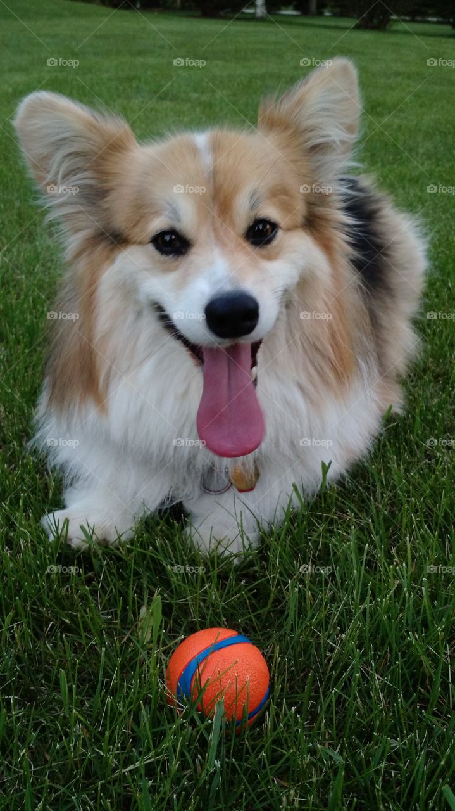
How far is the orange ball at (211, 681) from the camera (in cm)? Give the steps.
Edge pixels: (165, 676), (270, 676)
Real span ≈ 6.3 cm
Span in the image = 270 - 165 = 105 px
Focal length ≈ 850 px
Distance from the camera = focal length × real span / span in the image = 850 × 6.3 / 105 = 51.0 cm
